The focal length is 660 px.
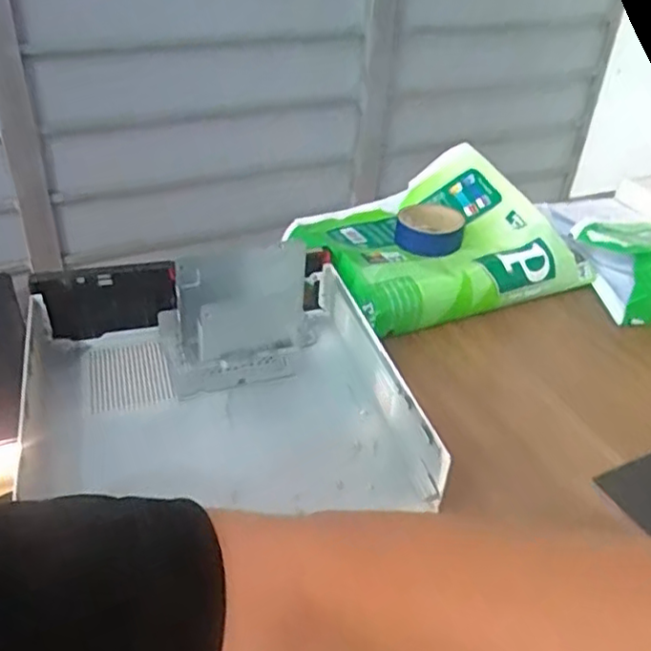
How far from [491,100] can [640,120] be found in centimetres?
42.0

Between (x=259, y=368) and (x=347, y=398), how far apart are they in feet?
0.396

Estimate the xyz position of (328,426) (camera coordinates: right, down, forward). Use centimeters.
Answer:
(0.4, 11.1, 73.0)

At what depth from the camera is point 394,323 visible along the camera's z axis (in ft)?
2.472

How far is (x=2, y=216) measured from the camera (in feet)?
3.962

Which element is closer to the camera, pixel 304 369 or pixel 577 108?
pixel 304 369

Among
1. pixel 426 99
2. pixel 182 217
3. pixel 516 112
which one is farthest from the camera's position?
pixel 516 112

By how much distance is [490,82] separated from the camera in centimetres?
180.9

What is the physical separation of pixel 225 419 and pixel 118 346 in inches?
5.60

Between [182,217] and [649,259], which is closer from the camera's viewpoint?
[649,259]

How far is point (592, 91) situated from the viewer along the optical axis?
1898 mm

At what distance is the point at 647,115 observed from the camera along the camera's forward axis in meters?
1.825

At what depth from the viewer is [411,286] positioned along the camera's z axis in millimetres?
761

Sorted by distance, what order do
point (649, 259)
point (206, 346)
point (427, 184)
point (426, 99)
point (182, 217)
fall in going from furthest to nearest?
point (426, 99) > point (182, 217) > point (427, 184) > point (649, 259) > point (206, 346)

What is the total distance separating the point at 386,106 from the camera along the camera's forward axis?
5.327 ft

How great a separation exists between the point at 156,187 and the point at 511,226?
2.378 feet

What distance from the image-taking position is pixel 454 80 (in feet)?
5.750

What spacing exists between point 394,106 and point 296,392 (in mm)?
1103

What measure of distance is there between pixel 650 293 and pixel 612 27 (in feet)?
4.489

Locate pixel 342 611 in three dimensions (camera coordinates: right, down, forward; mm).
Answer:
(5, 90, 207)

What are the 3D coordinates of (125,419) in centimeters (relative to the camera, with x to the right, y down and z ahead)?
(-18.7, 8.8, 61.7)

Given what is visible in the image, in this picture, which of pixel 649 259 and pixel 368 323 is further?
pixel 649 259

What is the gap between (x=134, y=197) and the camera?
50.57 inches
